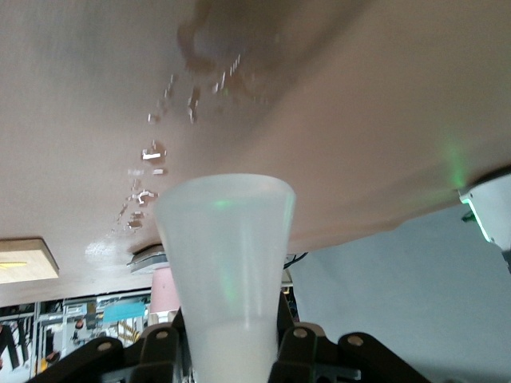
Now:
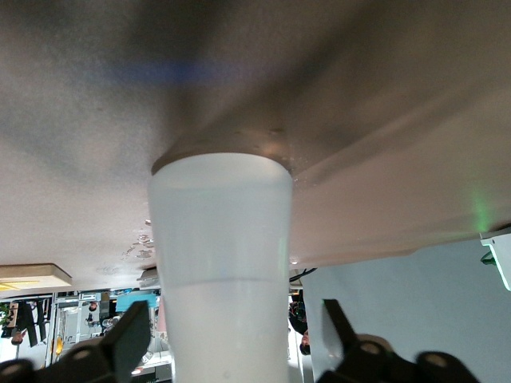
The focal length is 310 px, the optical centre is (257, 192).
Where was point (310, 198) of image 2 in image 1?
[299, 113]
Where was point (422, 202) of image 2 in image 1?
[402, 127]
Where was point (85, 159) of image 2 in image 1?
[88, 30]
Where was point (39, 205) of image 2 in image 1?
[37, 117]
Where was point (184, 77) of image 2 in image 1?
out of view
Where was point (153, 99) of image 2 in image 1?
out of view
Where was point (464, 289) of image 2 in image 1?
[447, 265]
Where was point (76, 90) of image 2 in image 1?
out of view
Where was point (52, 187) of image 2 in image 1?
[52, 81]
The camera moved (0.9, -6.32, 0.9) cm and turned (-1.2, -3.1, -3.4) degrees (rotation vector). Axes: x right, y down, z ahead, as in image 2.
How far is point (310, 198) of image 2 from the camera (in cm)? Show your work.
In image 1: (299, 113)
Lens distortion: small
With the camera's turn undone = (299, 113) rotated by (1.2, 3.1, 3.4) degrees = (321, 108)
Parallax in y = 108 - 198 = -90 px
Pixels from centre = 108 - 192 = -84 px
Depth = (focal length * move down - pixels from centre * move ahead) / parallax = (310 * (-6.32) - (-84) * 0.9) / (-90) = (-1959.2 - (-75.6)) / (-90) = -1883.6 / (-90) = 20.9 cm
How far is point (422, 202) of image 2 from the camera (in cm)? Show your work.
In image 1: (402, 127)
Lens distortion: small
With the camera's turn undone = (402, 127) rotated by (1.2, 3.1, 3.4) degrees = (428, 128)
Parallax in y = 128 - 202 = -74 px
Pixels from centre = 128 - 192 = -64 px
Depth = (focal length * move down - pixels from centre * move ahead) / parallax = (310 * (-6.32) - (-64) * 0.9) / (-74) = (-1959.2 - (-57.6)) / (-74) = -1901.6 / (-74) = 25.7 cm
